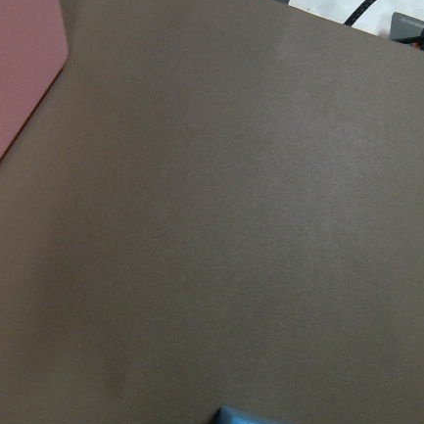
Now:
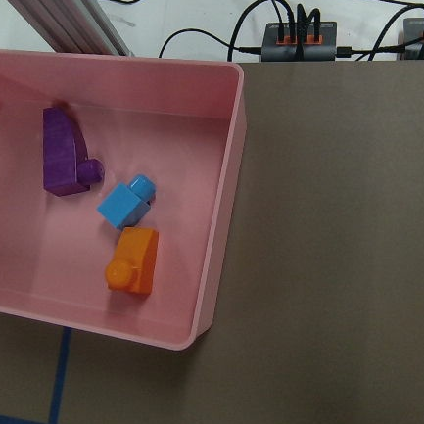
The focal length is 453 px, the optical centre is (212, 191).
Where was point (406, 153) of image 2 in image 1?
[360, 212]
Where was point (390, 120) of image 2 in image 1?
[346, 140]
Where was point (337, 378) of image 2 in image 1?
out of view
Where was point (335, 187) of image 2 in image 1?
[201, 238]
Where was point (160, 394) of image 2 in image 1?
out of view
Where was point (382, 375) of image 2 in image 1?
out of view
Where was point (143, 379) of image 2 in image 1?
out of view
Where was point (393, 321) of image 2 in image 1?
out of view
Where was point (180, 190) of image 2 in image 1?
out of view
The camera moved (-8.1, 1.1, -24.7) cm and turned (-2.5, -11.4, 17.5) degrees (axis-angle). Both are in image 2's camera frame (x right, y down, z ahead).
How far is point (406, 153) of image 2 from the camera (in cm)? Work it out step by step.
Match in image 1: (360, 212)
Lens distortion: small
With the camera's turn undone = (360, 212) rotated by (2.5, 11.4, -17.5) degrees = (463, 129)
Parallax in x = 463 - 406 = 57 px
Pixels from centre = 463 - 212 = 251 px
Depth = (focal length × move right - pixels from centre × move ahead) / parallax = (453 × (-8.1) - 251 × (-24.7)) / 57 = (-3669.3 - (-6199.7)) / 57 = 2530.4 / 57 = 44.4 cm
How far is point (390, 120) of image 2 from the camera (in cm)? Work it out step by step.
Match in image 1: (346, 140)
Lens distortion: small
With the camera's turn undone = (346, 140) rotated by (2.5, 11.4, -17.5) degrees = (424, 59)
Parallax in y = 59 - 120 = -61 px
Pixels from centre = 59 - 191 = -132 px
Depth = (focal length × move down - pixels from centre × move ahead) / parallax = (453 × 1.1 - (-132) × (-24.7)) / (-61) = (498.3 - 3260.4) / (-61) = -2762.1 / (-61) = 45.3 cm
